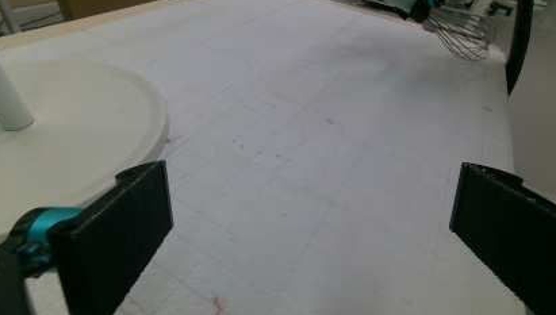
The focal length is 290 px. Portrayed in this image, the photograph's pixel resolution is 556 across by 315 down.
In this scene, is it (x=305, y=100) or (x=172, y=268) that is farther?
(x=305, y=100)

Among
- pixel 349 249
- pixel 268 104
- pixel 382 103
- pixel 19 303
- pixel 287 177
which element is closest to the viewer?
pixel 19 303

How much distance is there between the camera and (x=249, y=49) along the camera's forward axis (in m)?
0.390

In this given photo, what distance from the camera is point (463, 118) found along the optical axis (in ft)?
1.037

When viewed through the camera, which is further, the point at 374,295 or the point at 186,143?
the point at 186,143

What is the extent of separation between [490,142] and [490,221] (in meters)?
0.262

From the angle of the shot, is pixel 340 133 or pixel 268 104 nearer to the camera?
pixel 340 133

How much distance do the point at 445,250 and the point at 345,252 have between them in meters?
0.066

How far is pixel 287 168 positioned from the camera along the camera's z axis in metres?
0.226

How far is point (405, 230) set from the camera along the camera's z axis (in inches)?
7.56

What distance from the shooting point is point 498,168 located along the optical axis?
0.841 feet

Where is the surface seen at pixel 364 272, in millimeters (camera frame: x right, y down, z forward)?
(49, 65, 166)

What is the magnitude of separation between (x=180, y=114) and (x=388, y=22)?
19.90 inches

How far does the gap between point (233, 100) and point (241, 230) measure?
0.498 ft

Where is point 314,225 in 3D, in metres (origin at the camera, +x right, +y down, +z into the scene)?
(0.023, 0.043, 0.188)

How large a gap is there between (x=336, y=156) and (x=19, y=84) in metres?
0.279

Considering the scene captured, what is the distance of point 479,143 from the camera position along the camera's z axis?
0.923ft

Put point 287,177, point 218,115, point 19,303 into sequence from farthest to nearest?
point 218,115 > point 287,177 > point 19,303

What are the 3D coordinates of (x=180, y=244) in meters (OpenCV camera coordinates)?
(-0.055, 0.049, 0.167)

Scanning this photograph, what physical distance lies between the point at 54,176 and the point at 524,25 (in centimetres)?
55.9

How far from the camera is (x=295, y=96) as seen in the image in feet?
1.018

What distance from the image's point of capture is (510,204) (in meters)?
0.071

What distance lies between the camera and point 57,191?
172mm
